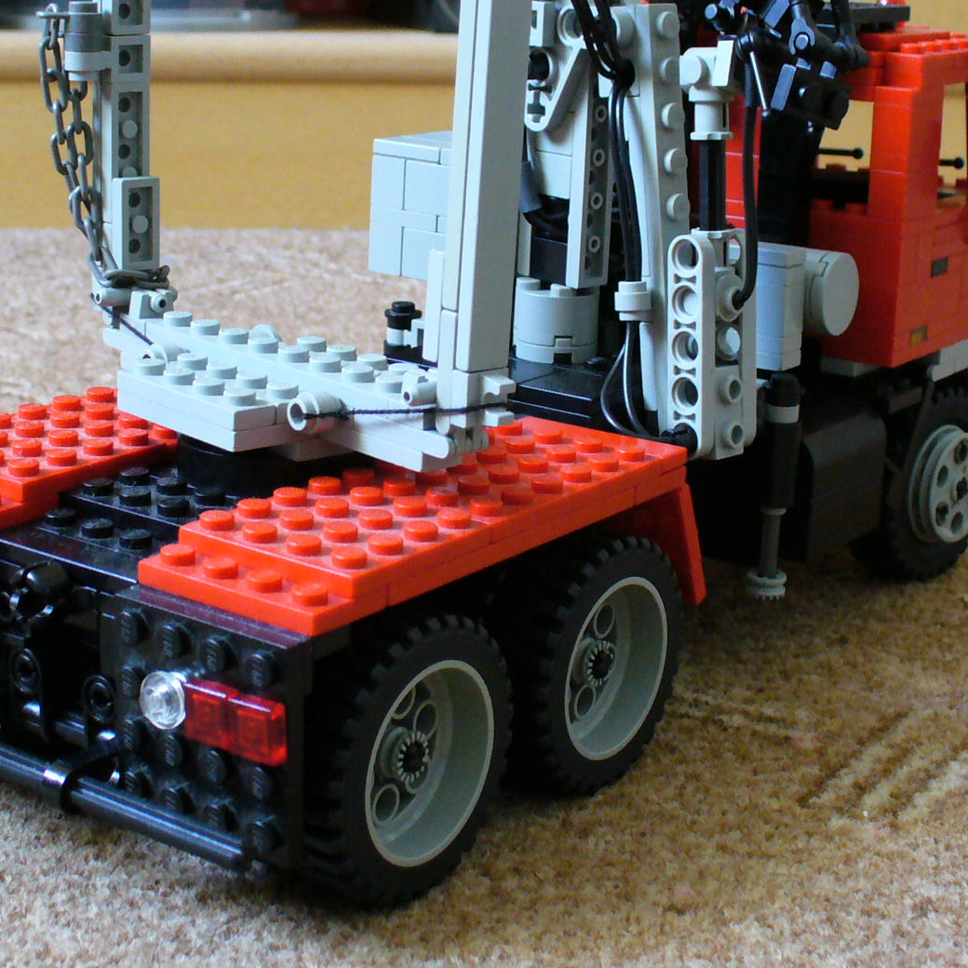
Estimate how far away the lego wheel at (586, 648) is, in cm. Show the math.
Edges: (586, 531), (586, 795)
True span ≈ 4.4 cm
Span in pixels = 795 − 531 = 264 px
Focal length ≈ 2040 px
Distance = focal length × true span ÷ span in pixels = 2040 × 4.4 ÷ 264 = 34.0 cm
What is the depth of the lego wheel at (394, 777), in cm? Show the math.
Edges: (414, 615), (412, 898)
True span ≈ 4.1 cm
Span in pixels = √((414 − 412)² + (898 − 615)²) = 283 px
Distance = focal length × true span ÷ span in pixels = 2040 × 4.1 ÷ 283 = 29.6 cm
